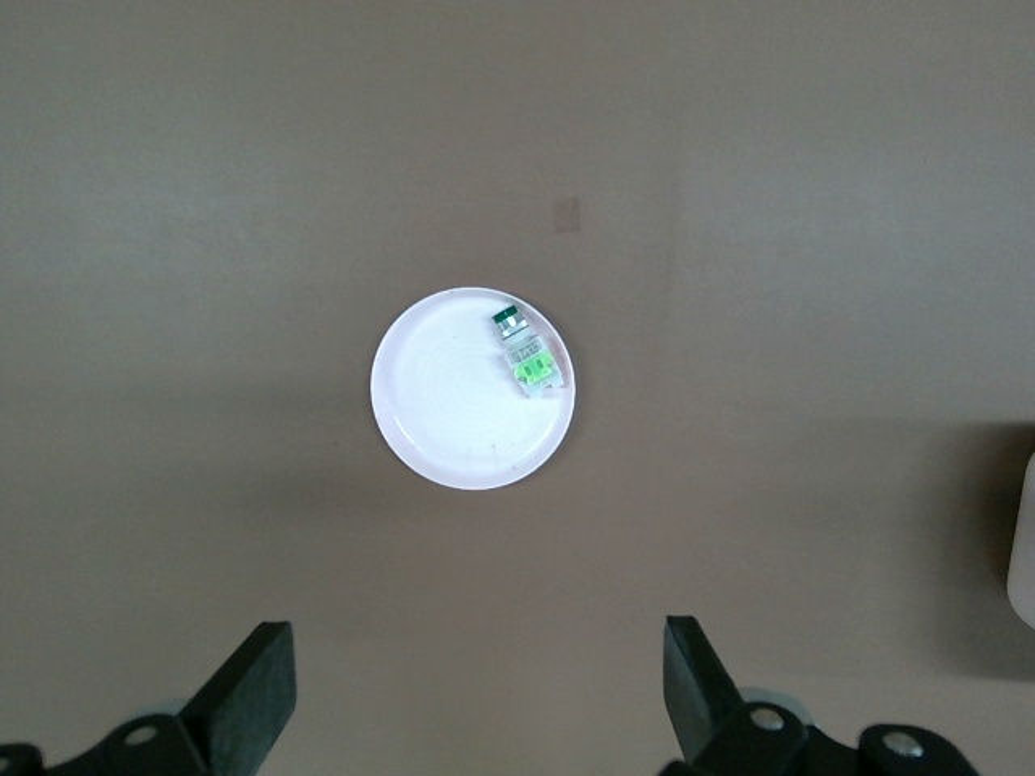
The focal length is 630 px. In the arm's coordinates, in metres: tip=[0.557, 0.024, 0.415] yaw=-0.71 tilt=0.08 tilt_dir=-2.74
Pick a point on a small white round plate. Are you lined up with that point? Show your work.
Small white round plate: pixel (455, 413)
Going straight down, the gripper lands at: (527, 391)
Offset right in the image: about -0.068 m
Offset up in the image: about -0.022 m
Image right, in the arm's axes = (cos(yaw), sin(yaw)) = (cos(-0.71), sin(-0.71)) = (0.758, -0.652)
Image up, in the arm's axes = (-sin(yaw), cos(yaw)) = (0.652, 0.758)
Move = offset right * image right + offset up * image up = -0.068 * (0.758, -0.652) + (-0.022) * (0.652, 0.758) = (-0.066, 0.028) m
New position = tip + move = (0.557, 0.024) + (-0.066, 0.028) = (0.491, 0.052) m
Distance to move = sqrt((-0.066)^2 + 0.028^2) = 0.072 m
Lined up (within 0.02 m)? 0.072 >= 0.02, so no
